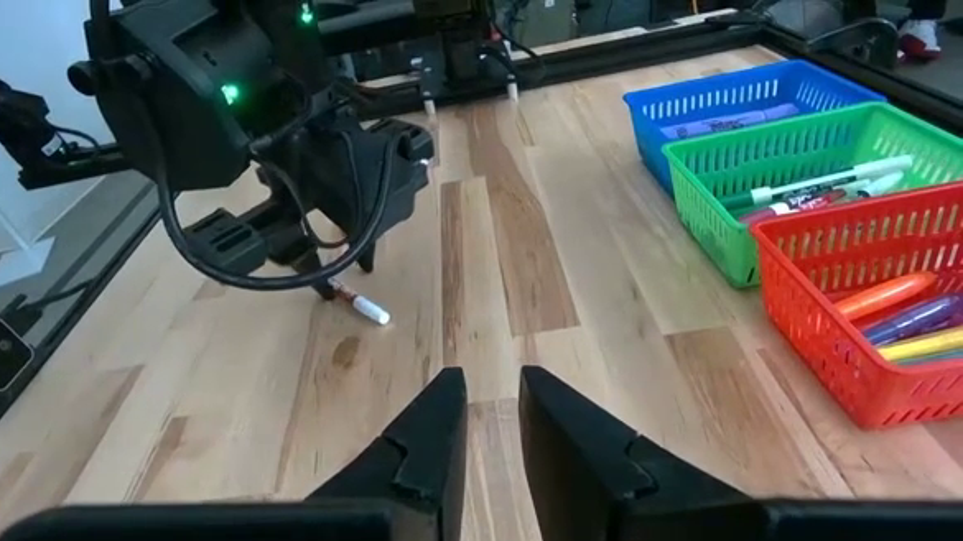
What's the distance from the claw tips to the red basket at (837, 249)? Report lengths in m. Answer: about 0.281 metres
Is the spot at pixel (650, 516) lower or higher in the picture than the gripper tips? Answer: lower
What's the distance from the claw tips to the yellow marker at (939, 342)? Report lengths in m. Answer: about 0.277 metres
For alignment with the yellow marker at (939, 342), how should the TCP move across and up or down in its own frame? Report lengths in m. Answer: right by 0.231 metres, then down by 0.056 metres
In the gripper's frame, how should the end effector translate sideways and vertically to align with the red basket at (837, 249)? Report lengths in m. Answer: right by 0.205 metres, then down by 0.022 metres
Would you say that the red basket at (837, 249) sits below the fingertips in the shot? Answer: no
